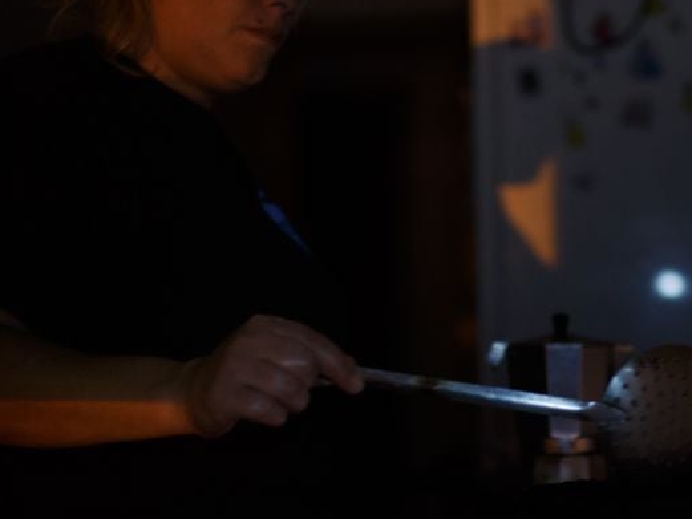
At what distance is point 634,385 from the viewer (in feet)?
2.97

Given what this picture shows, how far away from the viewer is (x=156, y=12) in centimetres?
102

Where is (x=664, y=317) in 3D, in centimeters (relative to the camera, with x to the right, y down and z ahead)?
(61, 11, 200)

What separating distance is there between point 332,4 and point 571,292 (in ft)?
6.59

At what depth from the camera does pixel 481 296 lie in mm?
2105

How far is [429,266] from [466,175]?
411 millimetres

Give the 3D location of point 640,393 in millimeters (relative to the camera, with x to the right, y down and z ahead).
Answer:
(252, 115, 893)

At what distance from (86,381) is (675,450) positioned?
49cm

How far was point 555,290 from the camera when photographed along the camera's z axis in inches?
80.7

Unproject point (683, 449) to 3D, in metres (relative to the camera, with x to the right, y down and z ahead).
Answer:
(0.29, 0.16, 0.90)

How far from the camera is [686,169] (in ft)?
6.65

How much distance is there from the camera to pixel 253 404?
28.0 inches

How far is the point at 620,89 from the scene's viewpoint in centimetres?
206

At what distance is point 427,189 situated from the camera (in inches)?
178

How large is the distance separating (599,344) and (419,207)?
10.8 feet

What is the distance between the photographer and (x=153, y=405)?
0.74 m
